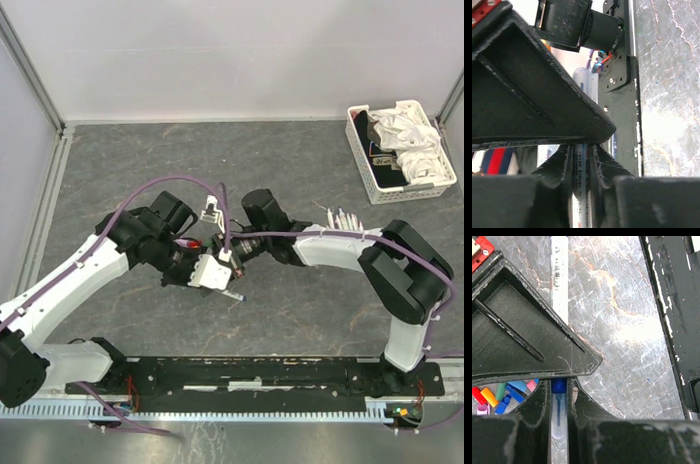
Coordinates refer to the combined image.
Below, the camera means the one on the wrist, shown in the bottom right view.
Fingertip proximity: the slim white pen located at column 559, row 279 or the dark blue cap located at column 558, row 386? Tell me briefly. It's the dark blue cap that's closer.
